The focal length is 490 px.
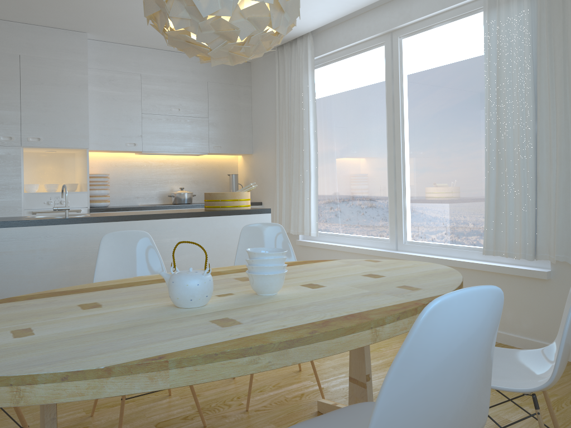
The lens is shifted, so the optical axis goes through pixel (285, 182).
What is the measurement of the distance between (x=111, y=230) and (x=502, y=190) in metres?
2.61

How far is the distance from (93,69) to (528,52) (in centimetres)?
408

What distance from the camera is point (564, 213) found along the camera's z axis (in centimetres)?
297

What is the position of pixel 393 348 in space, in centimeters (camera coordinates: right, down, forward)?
(74, 113, 336)

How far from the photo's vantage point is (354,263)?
2.46m

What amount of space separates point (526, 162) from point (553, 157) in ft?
0.55

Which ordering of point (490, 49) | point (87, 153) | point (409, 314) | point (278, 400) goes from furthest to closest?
point (87, 153) → point (490, 49) → point (278, 400) → point (409, 314)

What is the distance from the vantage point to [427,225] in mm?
4066

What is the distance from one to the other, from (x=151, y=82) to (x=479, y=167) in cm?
359

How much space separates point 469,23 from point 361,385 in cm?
282

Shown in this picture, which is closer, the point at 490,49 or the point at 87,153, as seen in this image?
the point at 490,49

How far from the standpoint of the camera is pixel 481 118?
3.65 m

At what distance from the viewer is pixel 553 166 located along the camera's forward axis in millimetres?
3042

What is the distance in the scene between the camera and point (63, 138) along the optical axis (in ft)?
15.7

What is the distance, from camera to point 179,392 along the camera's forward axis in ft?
8.87

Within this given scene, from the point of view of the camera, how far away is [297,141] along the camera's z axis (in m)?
5.26

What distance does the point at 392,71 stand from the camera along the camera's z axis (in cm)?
434

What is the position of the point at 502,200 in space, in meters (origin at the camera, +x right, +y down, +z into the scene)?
(1.45, 0.12, 3.30)

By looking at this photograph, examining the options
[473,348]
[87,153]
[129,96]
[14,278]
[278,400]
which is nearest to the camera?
[473,348]

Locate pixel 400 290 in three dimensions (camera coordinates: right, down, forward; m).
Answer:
(0.42, 0.39, 1.80)

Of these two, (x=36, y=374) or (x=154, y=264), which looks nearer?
(x=36, y=374)

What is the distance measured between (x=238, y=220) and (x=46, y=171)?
262 cm

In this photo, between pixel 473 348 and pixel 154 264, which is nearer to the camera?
pixel 473 348
